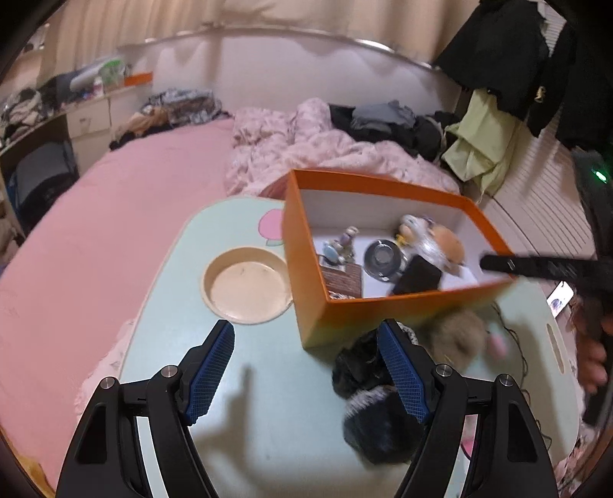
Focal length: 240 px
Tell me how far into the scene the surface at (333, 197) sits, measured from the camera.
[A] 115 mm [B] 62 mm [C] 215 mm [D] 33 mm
C

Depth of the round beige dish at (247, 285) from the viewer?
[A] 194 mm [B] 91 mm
A

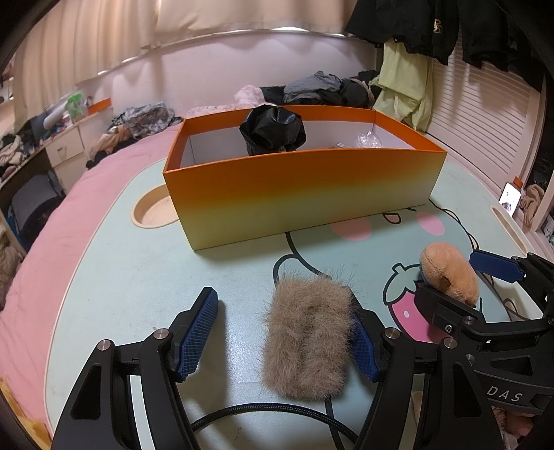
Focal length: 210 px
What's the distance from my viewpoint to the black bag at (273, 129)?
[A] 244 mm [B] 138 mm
B

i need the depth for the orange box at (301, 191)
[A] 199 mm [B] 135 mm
B

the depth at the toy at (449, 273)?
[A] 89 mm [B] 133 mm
A

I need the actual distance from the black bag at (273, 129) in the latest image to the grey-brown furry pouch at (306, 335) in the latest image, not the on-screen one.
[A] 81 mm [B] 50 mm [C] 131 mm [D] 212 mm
C

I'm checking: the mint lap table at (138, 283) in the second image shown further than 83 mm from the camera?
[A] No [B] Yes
B

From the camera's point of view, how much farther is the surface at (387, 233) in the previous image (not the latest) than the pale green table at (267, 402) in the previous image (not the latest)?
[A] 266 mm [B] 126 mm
B

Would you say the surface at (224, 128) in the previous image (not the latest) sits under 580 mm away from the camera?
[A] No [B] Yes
A

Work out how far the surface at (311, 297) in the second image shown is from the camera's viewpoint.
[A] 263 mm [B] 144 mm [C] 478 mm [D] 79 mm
D

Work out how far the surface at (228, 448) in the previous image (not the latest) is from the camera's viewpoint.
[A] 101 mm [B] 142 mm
A

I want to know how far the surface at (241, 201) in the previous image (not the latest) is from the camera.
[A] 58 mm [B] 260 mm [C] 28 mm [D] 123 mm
B

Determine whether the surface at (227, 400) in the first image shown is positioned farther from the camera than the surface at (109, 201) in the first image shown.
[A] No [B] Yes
A

